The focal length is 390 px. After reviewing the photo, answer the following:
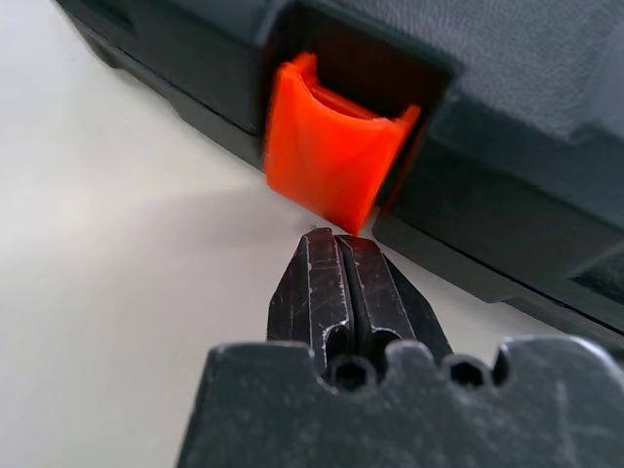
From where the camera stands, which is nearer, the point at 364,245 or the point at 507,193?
the point at 507,193

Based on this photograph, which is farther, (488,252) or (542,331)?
(542,331)

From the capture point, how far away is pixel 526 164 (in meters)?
0.059

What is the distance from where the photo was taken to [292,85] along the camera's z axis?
0.071 meters

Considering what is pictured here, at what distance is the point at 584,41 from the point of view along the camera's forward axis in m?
0.063

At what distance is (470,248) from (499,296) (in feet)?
0.072

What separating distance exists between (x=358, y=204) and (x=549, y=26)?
4.5 cm

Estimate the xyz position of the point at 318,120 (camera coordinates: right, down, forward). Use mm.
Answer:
(2, -21, 72)

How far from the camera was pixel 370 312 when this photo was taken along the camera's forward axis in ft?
0.209

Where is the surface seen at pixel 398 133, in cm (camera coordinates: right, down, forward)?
(1.5, -1.7, 6.7)

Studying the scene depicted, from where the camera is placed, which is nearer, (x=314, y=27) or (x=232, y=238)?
(x=314, y=27)

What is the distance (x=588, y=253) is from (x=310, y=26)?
63 millimetres

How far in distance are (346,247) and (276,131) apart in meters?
0.029

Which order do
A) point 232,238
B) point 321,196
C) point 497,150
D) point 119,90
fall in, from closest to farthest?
point 497,150 → point 321,196 → point 232,238 → point 119,90

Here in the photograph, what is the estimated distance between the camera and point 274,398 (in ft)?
0.151

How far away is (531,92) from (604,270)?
0.114ft

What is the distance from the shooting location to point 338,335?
6.1cm

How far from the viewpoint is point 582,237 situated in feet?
0.204

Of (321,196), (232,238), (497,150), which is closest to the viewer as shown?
(497,150)

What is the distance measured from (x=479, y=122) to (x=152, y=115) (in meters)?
0.112

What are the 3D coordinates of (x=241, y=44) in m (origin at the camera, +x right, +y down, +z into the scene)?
(-0.012, -0.035, 0.070)

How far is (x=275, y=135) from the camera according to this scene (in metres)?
0.081

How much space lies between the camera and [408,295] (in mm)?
70
